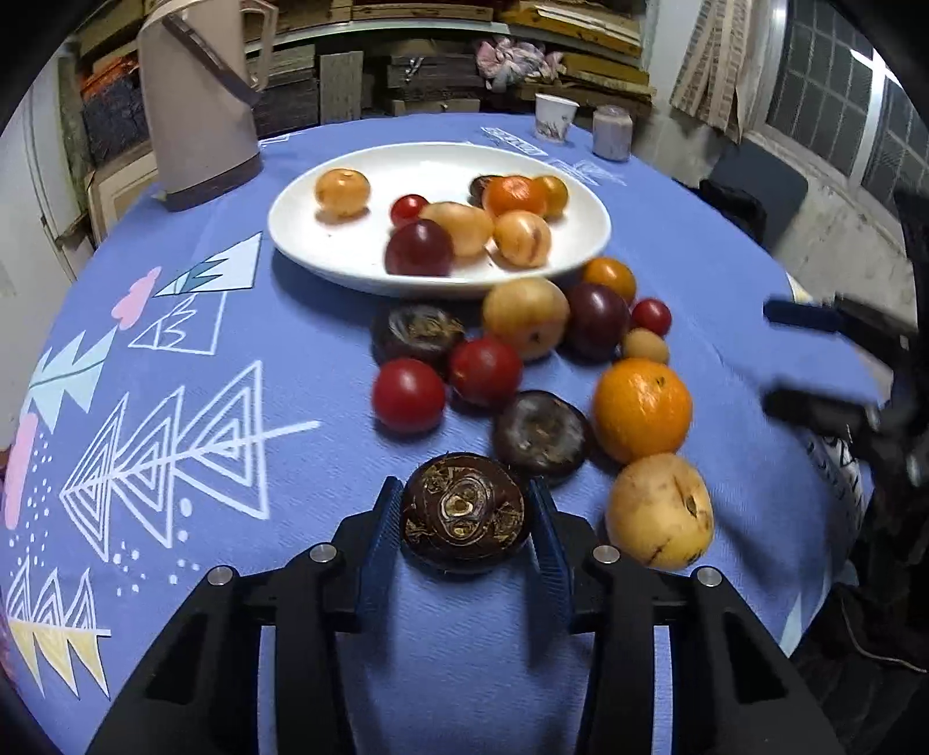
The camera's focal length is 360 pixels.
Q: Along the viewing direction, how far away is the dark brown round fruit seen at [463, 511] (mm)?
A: It's 102 millimeters away.
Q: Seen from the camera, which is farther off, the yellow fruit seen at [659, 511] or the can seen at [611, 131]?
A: That would be the can.
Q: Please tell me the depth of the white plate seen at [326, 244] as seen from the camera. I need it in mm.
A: The white plate seen at [326, 244] sits about 223 millimeters away.
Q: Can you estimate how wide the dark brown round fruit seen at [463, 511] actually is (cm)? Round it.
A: Just about 4 centimeters.
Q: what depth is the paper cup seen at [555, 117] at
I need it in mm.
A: The camera is 437 millimeters from the paper cup seen at [555, 117].
